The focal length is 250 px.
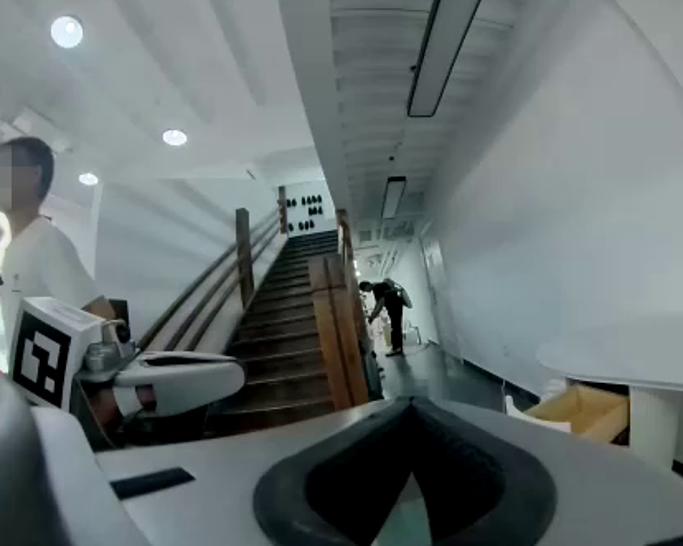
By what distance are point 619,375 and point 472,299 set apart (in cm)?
223.6

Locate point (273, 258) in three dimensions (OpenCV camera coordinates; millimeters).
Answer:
(-1205, -257, 4477)

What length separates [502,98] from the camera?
129.1 cm

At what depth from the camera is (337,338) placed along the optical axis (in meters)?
1.137

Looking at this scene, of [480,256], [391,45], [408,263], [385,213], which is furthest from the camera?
[408,263]

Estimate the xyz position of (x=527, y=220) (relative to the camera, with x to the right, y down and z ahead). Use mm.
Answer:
(1206, -363, 1323)

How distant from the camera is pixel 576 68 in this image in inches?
25.02

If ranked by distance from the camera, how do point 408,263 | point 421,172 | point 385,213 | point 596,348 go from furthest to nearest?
point 408,263
point 385,213
point 421,172
point 596,348

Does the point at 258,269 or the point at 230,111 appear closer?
the point at 230,111

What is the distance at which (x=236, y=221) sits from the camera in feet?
11.534

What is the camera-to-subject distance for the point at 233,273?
322.3 centimetres

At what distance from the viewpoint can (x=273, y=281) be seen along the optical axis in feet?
12.448

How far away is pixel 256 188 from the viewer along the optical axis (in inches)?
180.72

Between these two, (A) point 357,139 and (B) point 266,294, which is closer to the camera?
(A) point 357,139

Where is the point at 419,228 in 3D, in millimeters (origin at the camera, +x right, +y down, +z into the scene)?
(1325, -779, 4091)

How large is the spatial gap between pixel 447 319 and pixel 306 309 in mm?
2009

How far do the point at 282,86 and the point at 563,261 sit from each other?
10.205 ft

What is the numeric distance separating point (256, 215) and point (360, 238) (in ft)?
6.352

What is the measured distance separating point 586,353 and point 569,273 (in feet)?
2.441

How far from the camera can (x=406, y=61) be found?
1.409 metres

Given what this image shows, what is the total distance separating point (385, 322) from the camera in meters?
4.766

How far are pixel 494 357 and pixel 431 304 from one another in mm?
2053

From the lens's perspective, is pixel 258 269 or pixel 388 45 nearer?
pixel 388 45
